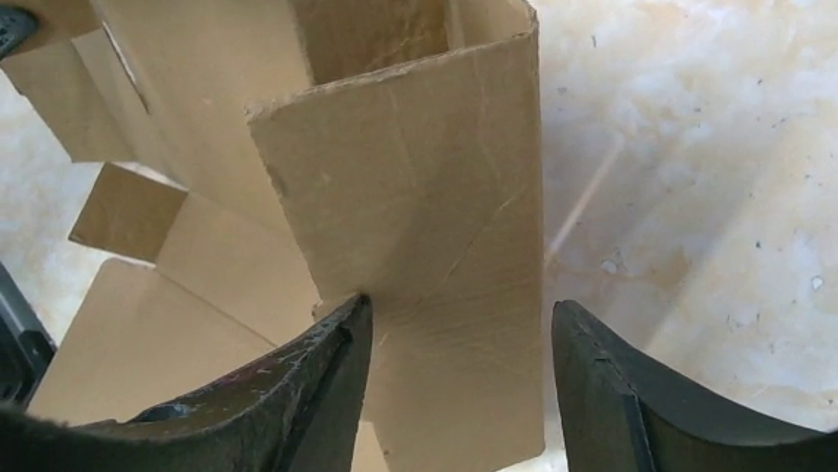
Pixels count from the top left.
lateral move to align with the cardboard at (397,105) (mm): left by 11
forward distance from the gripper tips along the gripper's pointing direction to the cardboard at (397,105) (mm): 17
